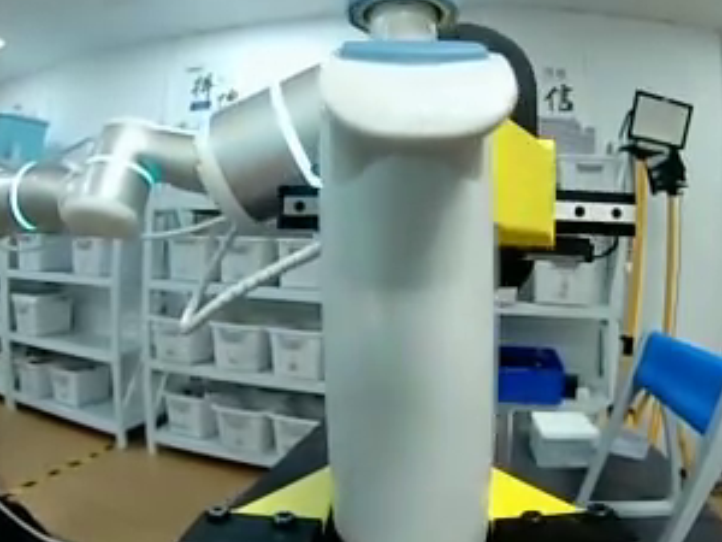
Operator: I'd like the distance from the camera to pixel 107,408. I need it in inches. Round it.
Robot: 112 inches
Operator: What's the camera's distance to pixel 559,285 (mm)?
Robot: 1993 millimeters
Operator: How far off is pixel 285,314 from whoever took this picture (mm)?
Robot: 2812 millimeters
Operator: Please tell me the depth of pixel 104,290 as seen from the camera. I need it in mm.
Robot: 3187 millimeters
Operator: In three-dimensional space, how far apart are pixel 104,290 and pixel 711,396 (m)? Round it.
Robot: 3.51 meters
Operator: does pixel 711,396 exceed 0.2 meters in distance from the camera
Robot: yes
